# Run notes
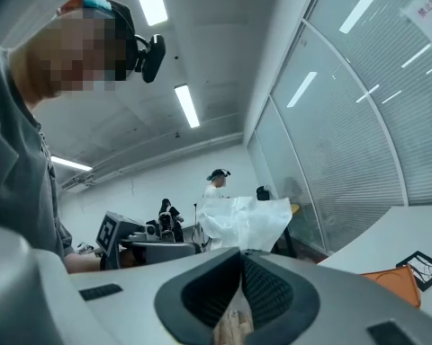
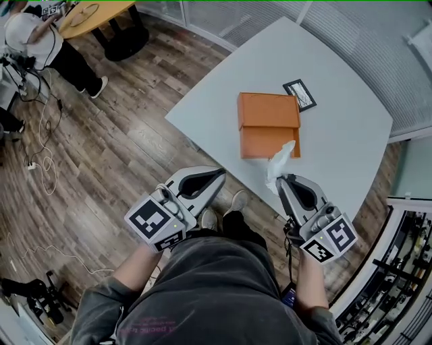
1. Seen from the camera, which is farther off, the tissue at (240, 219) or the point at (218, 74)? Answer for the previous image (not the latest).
the point at (218, 74)
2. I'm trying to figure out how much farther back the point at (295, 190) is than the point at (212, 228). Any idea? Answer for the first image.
1.62 m
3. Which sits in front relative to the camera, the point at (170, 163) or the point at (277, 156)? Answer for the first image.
the point at (277, 156)
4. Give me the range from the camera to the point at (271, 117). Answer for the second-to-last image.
1.87 m
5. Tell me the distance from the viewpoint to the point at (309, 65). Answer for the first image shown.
0.85 m
